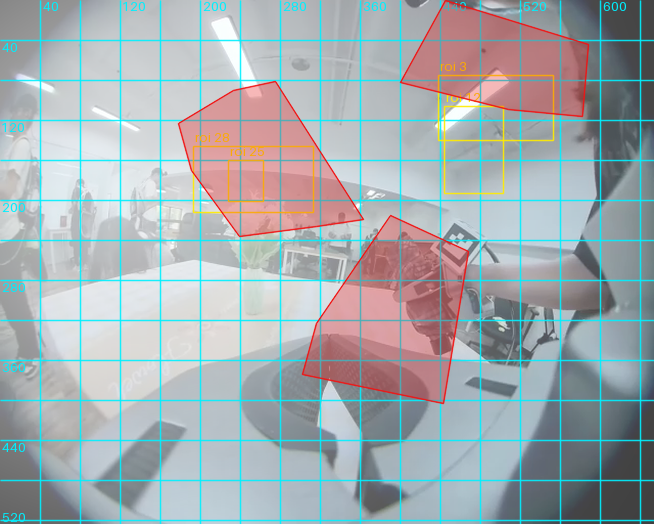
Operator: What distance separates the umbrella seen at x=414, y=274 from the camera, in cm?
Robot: 28 centimetres.
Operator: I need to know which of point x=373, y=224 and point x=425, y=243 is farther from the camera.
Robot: Point x=373, y=224, I'd say.
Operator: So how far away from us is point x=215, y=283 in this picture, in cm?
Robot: Its depth is about 56 centimetres.
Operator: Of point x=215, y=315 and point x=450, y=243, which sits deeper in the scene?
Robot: Point x=215, y=315 is deeper.
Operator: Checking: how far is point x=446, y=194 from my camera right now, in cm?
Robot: About 302 centimetres from the camera.
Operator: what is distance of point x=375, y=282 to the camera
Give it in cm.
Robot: Point x=375, y=282 sits about 436 centimetres away.
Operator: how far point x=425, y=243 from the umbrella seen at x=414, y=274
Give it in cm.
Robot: Close to 447 centimetres.
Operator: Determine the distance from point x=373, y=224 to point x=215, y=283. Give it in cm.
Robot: Straight line: 545 centimetres.
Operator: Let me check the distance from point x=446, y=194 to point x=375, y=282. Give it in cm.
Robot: Around 300 centimetres, point to point.
